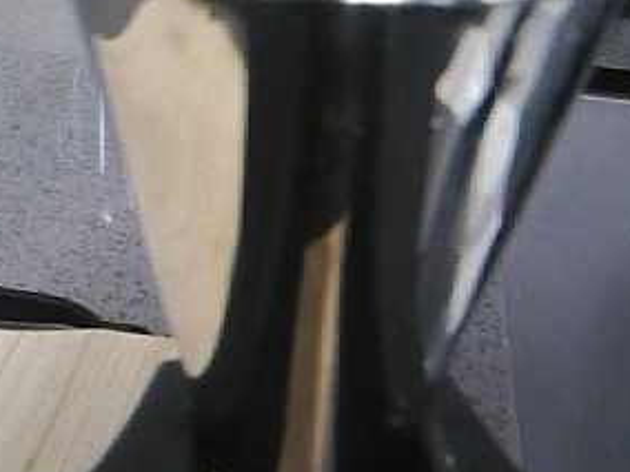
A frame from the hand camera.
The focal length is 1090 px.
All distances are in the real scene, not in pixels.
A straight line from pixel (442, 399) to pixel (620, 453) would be 820 mm long.
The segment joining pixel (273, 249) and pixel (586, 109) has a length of 701 mm.
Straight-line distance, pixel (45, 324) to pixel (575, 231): 530 mm.
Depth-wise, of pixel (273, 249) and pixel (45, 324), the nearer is pixel (273, 249).
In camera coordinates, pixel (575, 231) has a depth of 793 mm.
